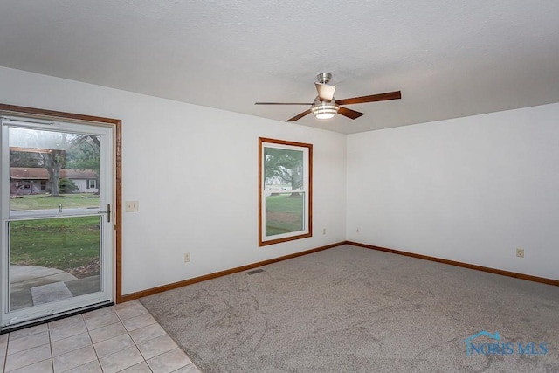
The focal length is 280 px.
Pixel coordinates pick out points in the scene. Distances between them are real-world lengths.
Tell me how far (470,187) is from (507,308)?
203cm

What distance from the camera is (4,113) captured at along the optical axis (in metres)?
2.54

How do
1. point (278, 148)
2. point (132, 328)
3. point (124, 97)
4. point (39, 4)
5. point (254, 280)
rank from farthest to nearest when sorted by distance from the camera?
point (278, 148)
point (254, 280)
point (124, 97)
point (132, 328)
point (39, 4)

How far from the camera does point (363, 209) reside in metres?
5.73

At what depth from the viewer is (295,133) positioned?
498 centimetres

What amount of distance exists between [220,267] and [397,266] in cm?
275

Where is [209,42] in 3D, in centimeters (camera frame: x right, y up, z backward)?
(-52, 108, -208)

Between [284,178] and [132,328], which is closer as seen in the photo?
[132,328]

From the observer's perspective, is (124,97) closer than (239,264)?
Yes

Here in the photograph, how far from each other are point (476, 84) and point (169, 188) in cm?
367

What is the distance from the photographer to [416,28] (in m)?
1.89

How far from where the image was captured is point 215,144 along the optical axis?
3.94 m

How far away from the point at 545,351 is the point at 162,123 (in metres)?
4.28

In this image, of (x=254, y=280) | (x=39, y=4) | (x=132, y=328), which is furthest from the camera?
(x=254, y=280)

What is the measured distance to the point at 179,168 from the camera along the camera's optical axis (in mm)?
3592

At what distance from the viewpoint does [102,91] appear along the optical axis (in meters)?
3.03

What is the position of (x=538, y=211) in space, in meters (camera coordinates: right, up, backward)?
(3.53, -0.35, -3.81)

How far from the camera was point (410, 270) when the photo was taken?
4.24m

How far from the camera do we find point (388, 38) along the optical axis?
2027 mm

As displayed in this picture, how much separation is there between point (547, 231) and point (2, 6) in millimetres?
5893

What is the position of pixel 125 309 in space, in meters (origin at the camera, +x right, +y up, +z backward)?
(-1.64, -1.31, -2.96)

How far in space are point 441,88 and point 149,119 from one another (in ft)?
11.0
